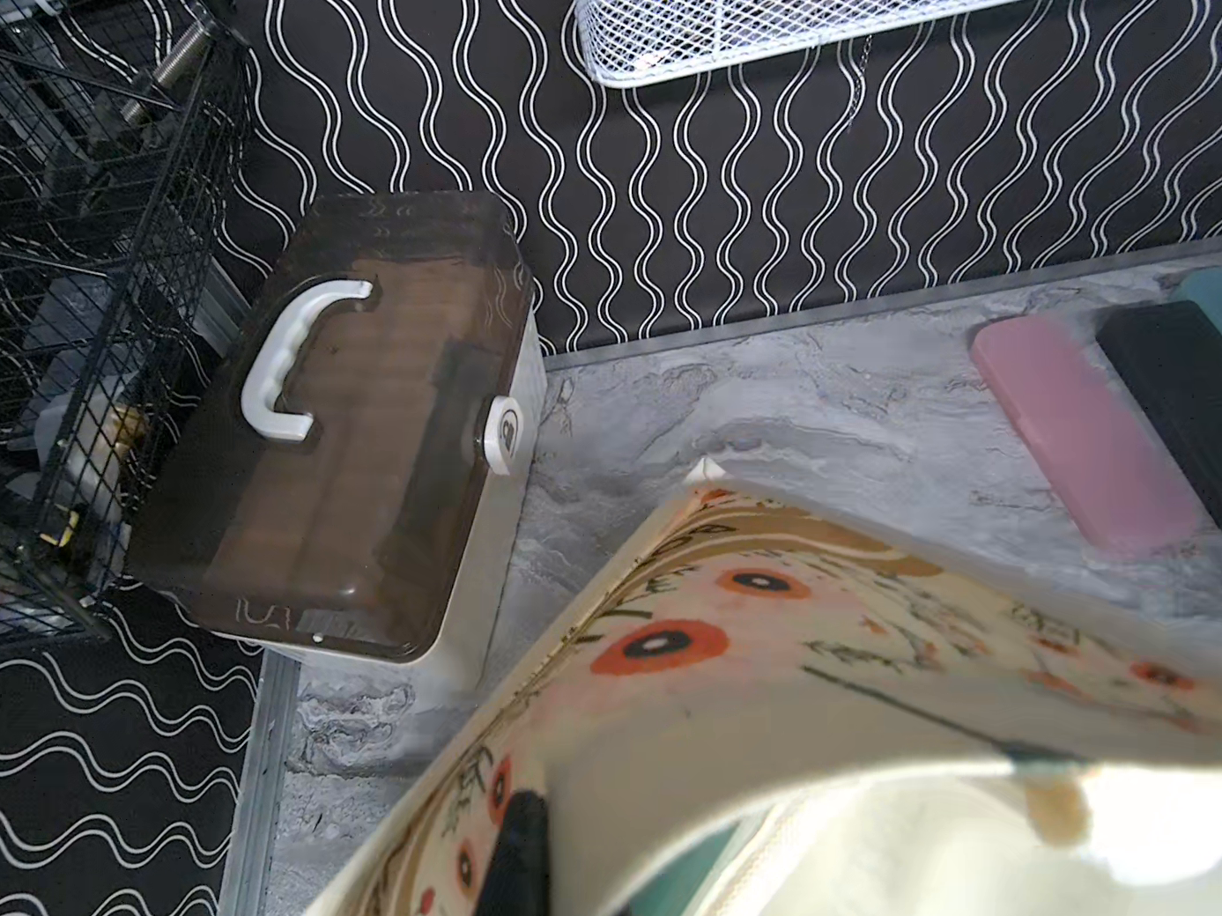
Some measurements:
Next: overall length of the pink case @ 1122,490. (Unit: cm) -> 22.5
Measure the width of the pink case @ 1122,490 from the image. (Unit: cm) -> 9.4
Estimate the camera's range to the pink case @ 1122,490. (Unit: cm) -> 47.4
